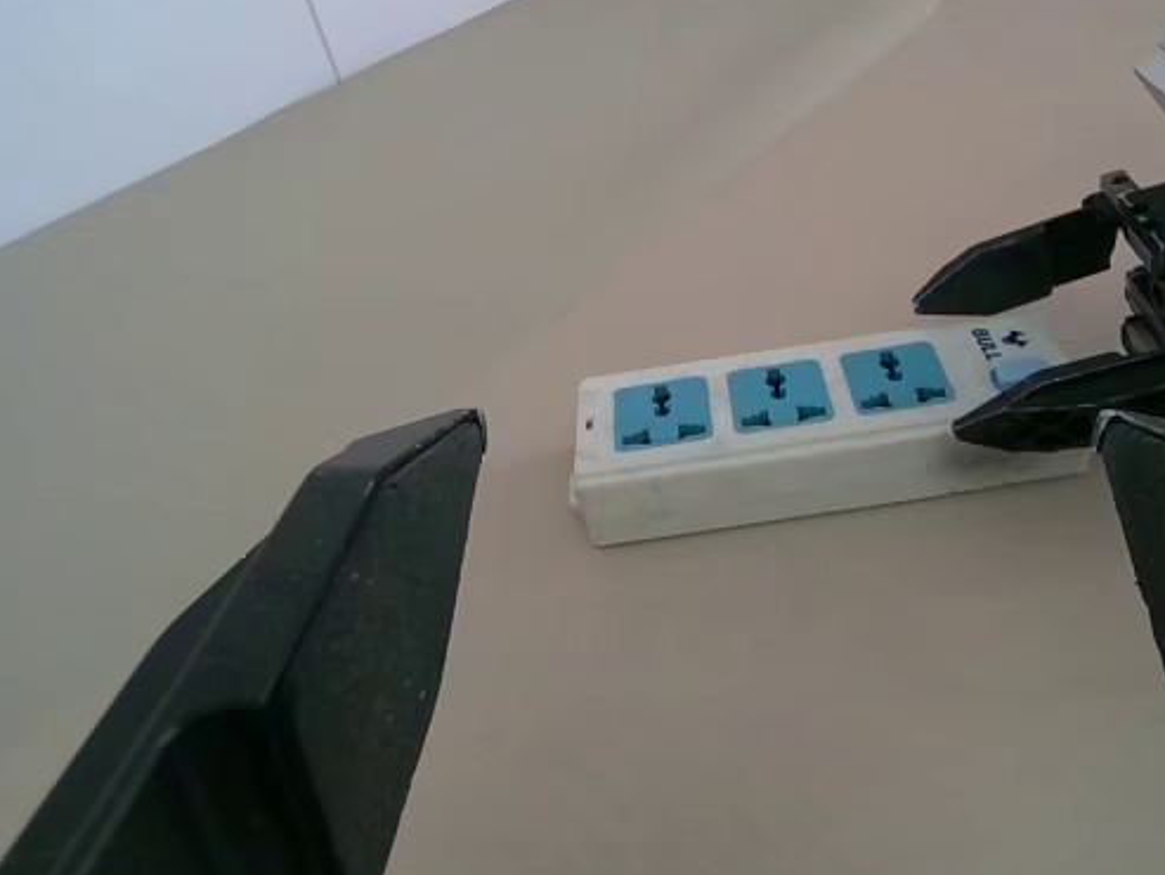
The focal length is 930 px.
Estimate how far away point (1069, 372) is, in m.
0.288
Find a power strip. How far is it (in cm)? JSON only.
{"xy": [832, 426], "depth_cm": 31.4}
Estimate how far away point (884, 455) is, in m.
0.312
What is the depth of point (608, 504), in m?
0.317
